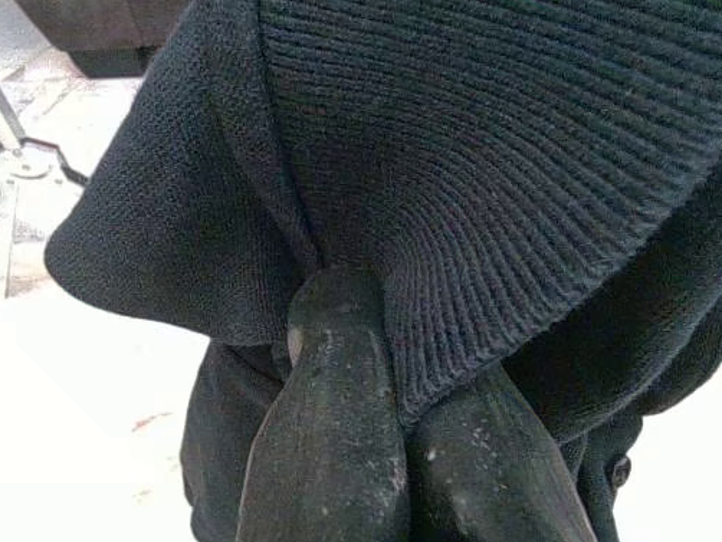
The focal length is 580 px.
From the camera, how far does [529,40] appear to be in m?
0.06

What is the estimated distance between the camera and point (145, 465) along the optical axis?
0.73m

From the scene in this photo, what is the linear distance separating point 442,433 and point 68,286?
78 millimetres

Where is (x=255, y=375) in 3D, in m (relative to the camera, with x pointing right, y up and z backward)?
(-0.029, -0.029, -0.158)

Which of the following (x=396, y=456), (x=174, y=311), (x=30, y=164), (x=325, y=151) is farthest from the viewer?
(x=30, y=164)

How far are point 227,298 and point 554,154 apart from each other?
0.07 meters

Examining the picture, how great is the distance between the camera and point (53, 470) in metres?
0.73

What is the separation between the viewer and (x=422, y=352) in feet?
0.21

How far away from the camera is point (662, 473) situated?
2.385ft

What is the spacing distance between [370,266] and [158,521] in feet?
2.40

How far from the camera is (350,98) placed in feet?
0.25

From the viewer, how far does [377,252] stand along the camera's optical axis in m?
0.09

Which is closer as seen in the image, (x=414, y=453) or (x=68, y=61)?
(x=414, y=453)

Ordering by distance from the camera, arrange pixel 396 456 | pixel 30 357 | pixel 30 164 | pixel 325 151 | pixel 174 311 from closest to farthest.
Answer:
pixel 396 456 → pixel 325 151 → pixel 174 311 → pixel 30 164 → pixel 30 357

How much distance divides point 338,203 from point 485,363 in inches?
1.52

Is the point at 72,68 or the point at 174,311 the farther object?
the point at 72,68

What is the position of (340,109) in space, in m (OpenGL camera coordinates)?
(-0.003, 0.022, -0.078)

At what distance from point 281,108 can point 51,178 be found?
67.3 centimetres

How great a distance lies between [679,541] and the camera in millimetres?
691

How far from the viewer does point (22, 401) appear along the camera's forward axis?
2.540ft

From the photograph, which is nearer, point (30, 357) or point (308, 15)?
point (308, 15)

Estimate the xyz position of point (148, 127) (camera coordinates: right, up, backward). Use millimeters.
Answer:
(-32, 21, -85)

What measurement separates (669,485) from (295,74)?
807mm
